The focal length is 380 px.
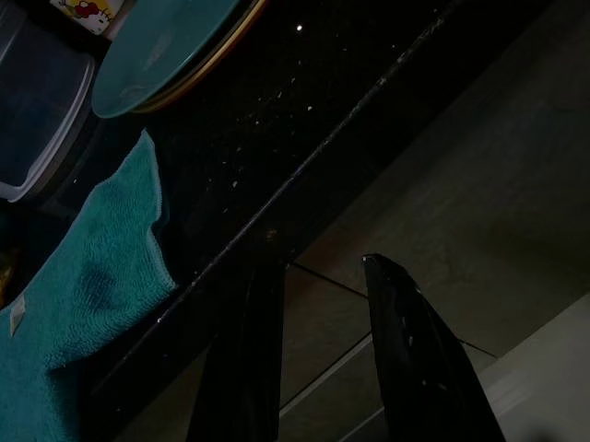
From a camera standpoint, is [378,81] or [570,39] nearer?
[378,81]

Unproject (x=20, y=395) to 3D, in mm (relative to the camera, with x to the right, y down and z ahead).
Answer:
(-150, 102, 208)

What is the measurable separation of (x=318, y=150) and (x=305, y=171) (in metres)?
0.010

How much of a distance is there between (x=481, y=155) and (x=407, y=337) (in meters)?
0.206

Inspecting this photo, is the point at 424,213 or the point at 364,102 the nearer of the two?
the point at 364,102

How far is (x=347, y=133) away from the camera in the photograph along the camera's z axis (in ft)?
0.509

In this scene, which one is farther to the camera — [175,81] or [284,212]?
[175,81]

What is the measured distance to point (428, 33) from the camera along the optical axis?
0.142m

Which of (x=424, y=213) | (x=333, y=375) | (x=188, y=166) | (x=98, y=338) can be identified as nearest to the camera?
(x=98, y=338)

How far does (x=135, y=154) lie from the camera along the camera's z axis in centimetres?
27.6

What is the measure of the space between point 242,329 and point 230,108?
6.66 inches

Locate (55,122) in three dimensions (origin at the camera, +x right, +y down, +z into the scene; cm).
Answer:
(-28.0, -10.6, 44.5)

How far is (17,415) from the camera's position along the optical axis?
0.209 meters

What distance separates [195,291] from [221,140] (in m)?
0.085

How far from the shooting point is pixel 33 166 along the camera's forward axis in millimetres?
444

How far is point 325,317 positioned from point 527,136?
0.194 metres

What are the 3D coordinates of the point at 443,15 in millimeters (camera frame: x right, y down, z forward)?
(57, -74, 140)

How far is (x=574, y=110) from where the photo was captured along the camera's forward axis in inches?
9.75

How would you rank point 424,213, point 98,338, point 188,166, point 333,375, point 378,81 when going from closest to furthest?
point 378,81 → point 98,338 → point 188,166 → point 424,213 → point 333,375

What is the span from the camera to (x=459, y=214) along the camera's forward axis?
278 mm

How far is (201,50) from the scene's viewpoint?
0.219 m

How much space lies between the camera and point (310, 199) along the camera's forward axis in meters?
0.169

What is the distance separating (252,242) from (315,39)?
0.108m
